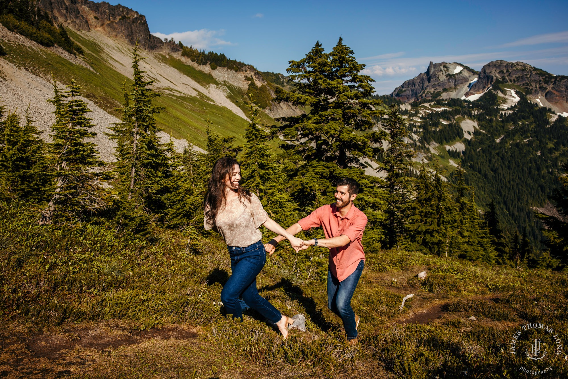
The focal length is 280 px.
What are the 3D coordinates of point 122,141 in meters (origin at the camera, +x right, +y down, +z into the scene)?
(-7.81, -2.30, 13.31)

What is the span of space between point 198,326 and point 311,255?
5.23m

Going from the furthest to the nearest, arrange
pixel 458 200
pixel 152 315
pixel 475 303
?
pixel 458 200, pixel 475 303, pixel 152 315

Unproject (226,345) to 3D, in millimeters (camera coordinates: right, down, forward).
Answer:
(-851, 2299, 4055)

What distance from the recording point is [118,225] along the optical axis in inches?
338

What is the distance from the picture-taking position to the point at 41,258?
5.10 meters

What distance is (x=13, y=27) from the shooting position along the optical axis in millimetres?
54094

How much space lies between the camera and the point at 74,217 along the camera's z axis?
8656 mm

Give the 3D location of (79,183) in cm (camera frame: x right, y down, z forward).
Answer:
(-680, -21, 914)

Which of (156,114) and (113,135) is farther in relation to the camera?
(156,114)

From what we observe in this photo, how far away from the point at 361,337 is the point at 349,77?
53.4ft

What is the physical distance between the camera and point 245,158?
43.7ft

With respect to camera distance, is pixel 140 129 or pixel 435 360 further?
pixel 140 129

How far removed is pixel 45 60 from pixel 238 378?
2828 inches

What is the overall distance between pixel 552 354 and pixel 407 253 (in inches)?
644

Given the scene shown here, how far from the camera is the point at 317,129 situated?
55.2 ft

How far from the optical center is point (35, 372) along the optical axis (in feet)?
9.49

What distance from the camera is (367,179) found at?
17.3 m

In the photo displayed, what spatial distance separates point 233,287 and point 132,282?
2.57m

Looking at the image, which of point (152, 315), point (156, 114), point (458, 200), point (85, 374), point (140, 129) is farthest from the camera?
point (156, 114)

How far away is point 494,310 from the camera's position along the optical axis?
727cm

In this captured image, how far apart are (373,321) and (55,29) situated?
96.9 meters
